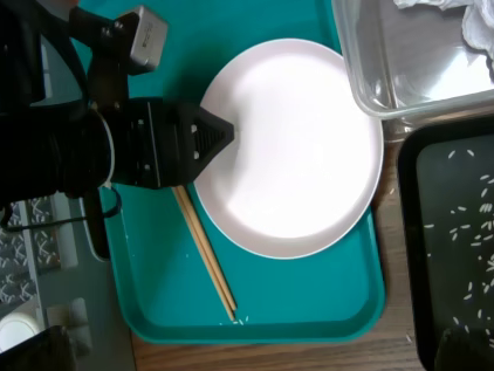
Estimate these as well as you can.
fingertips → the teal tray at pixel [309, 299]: 0.266 metres.
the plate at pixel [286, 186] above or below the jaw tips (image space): Above.
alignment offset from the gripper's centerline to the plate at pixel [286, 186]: 0.028 metres right, then 0.055 metres down.
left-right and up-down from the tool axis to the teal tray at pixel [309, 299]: 0.051 metres right, then 0.150 metres down.
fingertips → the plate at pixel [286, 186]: 0.263 metres.
